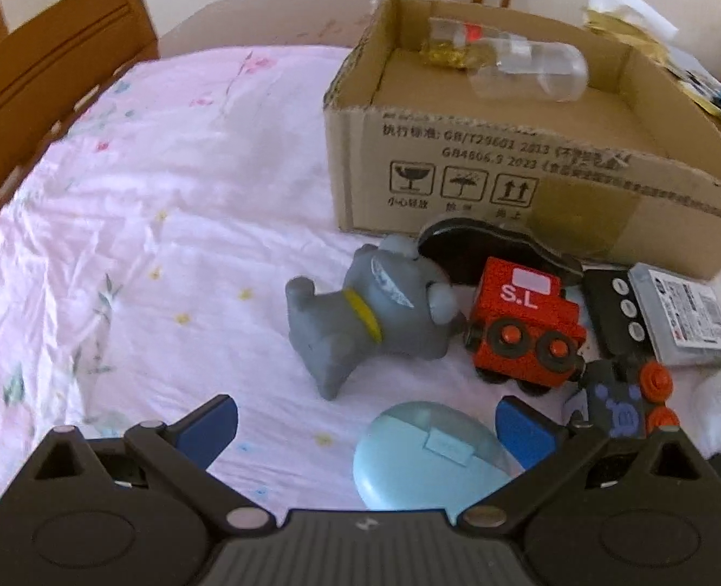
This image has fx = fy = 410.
is there a pale blue oval plastic case here
Answer:
yes
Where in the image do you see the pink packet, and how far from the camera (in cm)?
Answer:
not found
